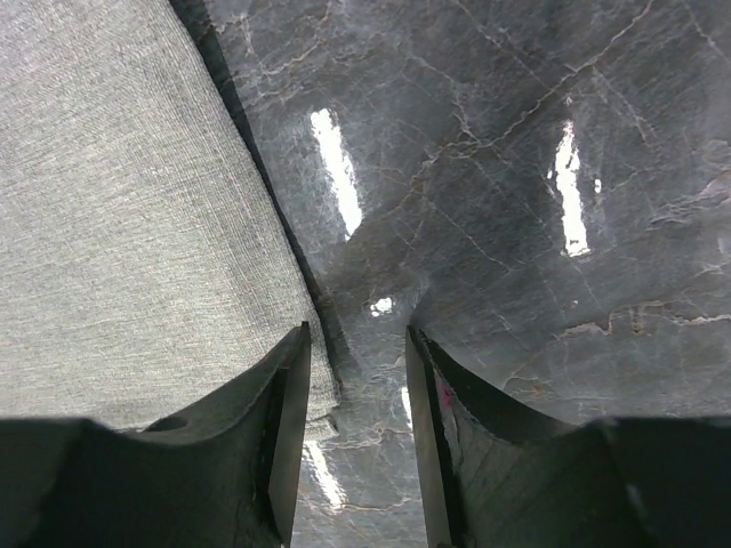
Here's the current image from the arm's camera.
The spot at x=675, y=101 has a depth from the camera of 10.1 centimetres.
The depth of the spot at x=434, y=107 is 11.6 centimetres.
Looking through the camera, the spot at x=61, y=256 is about 17.7 centimetres away.
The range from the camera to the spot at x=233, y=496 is 6.1 centimetres.
